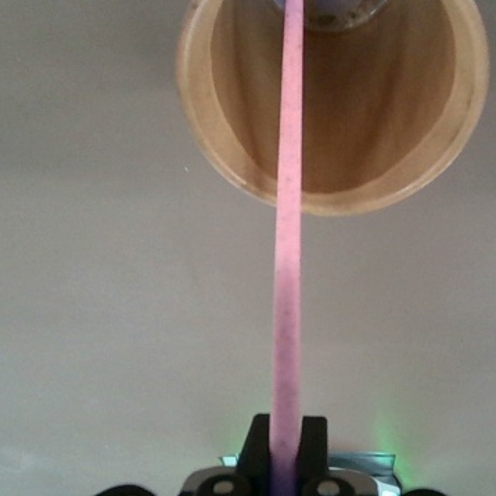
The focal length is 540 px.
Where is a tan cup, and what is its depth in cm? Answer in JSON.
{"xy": [396, 42], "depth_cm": 21.3}
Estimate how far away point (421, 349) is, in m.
0.446
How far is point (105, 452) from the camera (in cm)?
59.4
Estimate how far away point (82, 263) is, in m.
0.368
